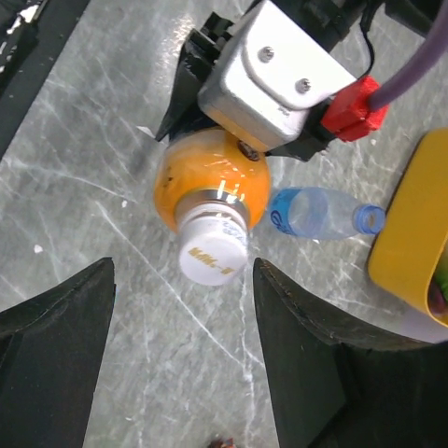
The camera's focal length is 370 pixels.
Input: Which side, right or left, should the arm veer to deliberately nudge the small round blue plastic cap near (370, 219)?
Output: Right
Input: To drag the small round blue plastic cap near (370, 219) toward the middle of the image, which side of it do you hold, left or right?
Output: Left
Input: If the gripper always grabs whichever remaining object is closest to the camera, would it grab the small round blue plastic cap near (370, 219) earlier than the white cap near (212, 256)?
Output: No
